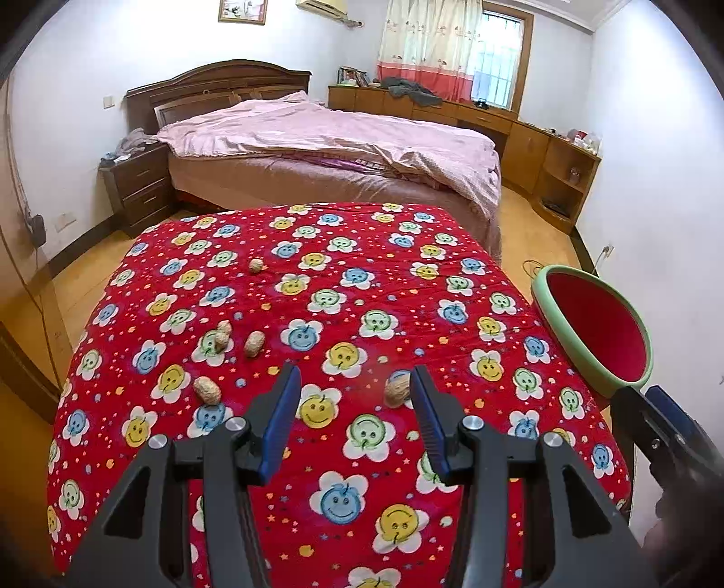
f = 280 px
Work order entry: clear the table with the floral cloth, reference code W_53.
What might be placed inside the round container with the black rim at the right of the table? The rim of the round container is light green rather than black, and no contents are visible inside it.
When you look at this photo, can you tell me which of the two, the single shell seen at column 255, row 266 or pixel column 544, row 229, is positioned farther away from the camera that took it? Pixel column 544, row 229
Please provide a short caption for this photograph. Gripper above a table in a bedroom
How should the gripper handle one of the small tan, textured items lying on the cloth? It should close gently around the item and lift it slowly, so that it is neither crushed nor dragged across the fabric.
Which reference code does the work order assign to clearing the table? The work order assigns the reference code W_53.
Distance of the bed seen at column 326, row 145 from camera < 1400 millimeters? Yes
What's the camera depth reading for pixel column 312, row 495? Roughly 149 millimeters
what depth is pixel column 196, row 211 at Roughly 1491 millimeters
